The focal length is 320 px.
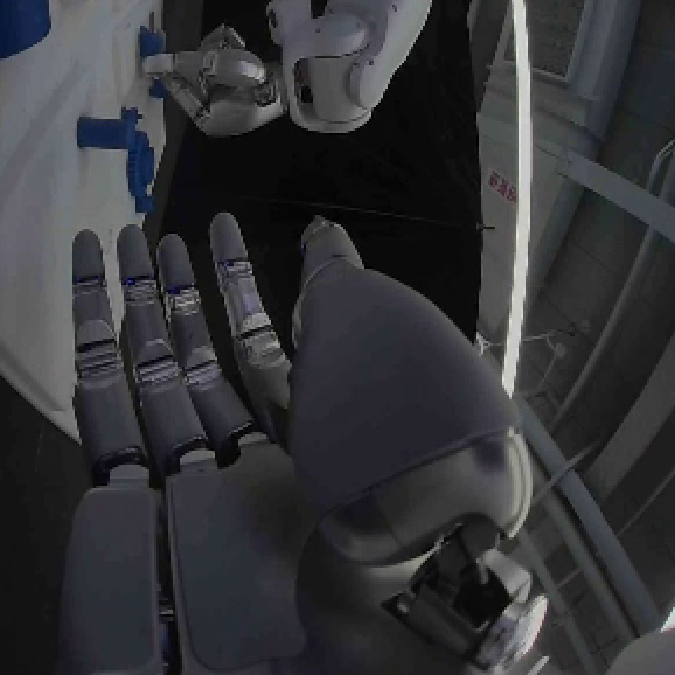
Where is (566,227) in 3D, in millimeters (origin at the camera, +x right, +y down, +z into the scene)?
(1878, -618, 2113)

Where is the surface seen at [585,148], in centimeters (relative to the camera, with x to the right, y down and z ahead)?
(181.0, -97.5, 167.5)

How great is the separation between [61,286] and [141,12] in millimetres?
216

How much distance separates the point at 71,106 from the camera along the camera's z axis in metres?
0.111

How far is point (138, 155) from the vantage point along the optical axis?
24.2cm

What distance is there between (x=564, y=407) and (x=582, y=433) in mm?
235

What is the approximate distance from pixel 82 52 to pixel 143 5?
0.386 ft

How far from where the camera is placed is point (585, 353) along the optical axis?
2.083 metres

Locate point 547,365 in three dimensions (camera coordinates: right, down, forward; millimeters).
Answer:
(1783, 267, 2387)

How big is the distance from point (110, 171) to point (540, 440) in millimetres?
2944

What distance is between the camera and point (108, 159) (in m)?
0.188

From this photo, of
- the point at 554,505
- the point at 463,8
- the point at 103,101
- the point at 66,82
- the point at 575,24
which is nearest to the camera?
the point at 66,82

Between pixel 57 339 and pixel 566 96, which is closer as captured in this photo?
pixel 57 339

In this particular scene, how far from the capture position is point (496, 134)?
2429mm

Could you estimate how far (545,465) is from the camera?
226.9 centimetres

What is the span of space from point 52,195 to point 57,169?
0.039 feet

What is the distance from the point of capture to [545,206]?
79.27 inches

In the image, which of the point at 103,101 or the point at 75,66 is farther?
the point at 103,101

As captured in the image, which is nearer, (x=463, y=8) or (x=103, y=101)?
(x=103, y=101)

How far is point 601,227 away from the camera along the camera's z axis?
1.845 metres

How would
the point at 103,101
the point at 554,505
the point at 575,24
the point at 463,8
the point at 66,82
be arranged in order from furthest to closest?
the point at 554,505 > the point at 575,24 > the point at 463,8 > the point at 103,101 > the point at 66,82

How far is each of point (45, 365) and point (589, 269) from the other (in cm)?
283.1

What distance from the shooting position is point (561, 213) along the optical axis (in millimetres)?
2017
